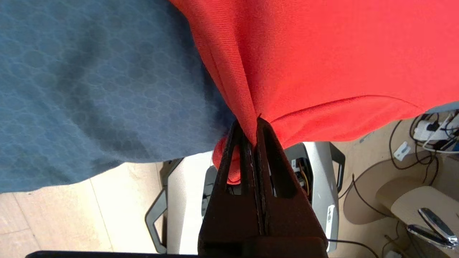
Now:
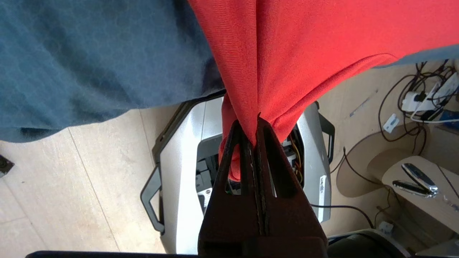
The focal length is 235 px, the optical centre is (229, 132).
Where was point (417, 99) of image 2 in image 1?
[430, 128]
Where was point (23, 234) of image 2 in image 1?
[24, 246]
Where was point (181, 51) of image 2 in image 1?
[205, 117]
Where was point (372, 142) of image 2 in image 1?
[381, 169]
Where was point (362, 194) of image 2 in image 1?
[369, 222]
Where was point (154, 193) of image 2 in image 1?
[158, 215]
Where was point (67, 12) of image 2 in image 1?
[97, 87]
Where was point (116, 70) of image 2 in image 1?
[139, 133]
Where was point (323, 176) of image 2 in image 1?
[331, 206]
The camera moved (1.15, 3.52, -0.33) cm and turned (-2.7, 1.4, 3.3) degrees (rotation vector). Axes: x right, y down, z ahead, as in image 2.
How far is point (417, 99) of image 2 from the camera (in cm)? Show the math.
Same point in image 1: (430, 128)
Lens distortion: small
Corrected for the turn = (430, 128) rotated by (2.7, -1.4, -3.3) degrees = (420, 106)
Parallax in y = 106 - 99 = 7 px, too small to triangulate
Estimated depth ~ 107.1 cm
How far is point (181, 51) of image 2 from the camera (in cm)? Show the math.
Same point in image 1: (205, 117)
Lens distortion: small
Corrected for the turn = (205, 117) rotated by (2.7, -1.4, -3.3) degrees = (198, 107)
Parallax in y = 107 - 51 = 56 px
Pixels from centre = 107 - 132 = -25 px
Depth = (focal length * move down - pixels from centre * move ahead) / parallax = (235 * 3.52 - (-25) * (-0.33)) / 56 = (827.2 - 8.25) / 56 = 818.95 / 56 = 14.6 cm
